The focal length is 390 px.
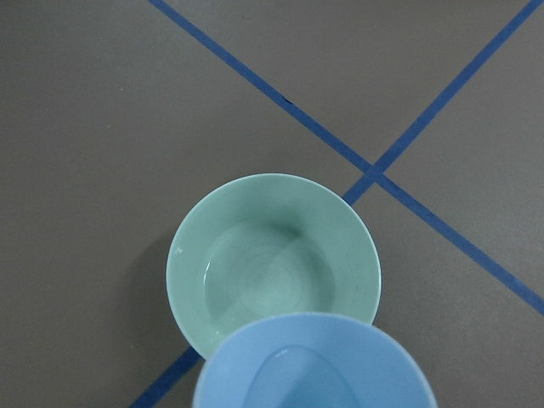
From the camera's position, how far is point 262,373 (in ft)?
0.61

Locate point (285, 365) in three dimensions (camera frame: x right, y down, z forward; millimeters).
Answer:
(6, 77, 186)

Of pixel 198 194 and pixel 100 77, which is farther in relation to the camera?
pixel 100 77

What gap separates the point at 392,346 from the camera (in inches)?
6.58

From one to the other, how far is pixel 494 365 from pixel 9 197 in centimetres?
34.6

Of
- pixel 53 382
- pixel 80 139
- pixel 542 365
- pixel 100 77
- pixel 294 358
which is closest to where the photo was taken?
pixel 294 358

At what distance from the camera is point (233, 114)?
0.32 m

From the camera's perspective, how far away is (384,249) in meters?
0.28

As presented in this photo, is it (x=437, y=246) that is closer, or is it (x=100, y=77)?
(x=437, y=246)

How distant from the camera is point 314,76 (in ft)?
1.12

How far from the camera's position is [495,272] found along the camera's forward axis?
0.28m

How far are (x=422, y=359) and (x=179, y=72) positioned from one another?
0.29 metres

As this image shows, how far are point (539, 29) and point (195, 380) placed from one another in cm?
44.6

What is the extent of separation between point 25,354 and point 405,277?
0.808ft

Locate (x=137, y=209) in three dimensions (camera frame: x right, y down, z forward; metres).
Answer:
(-0.096, 0.005, 0.279)

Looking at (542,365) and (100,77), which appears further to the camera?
(100,77)

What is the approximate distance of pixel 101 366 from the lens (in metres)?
0.23

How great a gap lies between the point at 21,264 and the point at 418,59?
0.36 metres

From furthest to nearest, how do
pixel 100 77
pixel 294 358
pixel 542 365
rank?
pixel 100 77 → pixel 542 365 → pixel 294 358

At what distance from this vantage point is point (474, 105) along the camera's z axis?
340mm

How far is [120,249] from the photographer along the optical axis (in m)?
0.27

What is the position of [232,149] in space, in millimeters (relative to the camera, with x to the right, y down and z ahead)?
(-31, -42, 305)

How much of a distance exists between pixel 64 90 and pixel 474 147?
339mm
